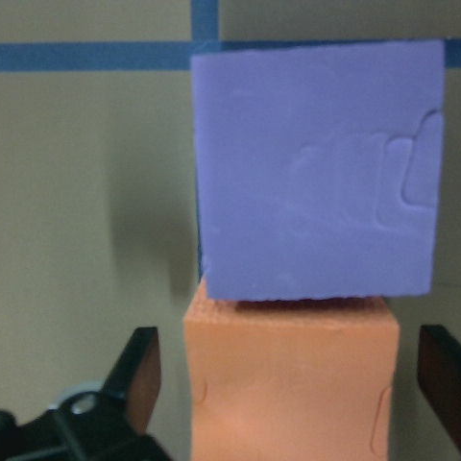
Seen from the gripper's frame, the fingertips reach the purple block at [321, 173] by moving 1 cm to the right, 6 cm up and 4 cm back.
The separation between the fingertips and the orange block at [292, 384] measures 3 cm.
